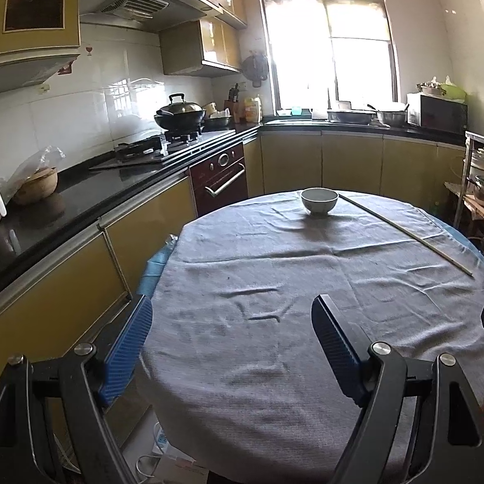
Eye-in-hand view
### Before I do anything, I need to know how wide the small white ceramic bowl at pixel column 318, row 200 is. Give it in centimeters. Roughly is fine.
I'd estimate 10cm.

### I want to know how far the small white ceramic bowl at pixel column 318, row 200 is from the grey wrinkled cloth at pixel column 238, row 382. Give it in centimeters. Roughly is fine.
58cm or so.

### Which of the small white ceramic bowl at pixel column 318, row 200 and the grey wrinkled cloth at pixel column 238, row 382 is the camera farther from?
The more distant is the small white ceramic bowl.

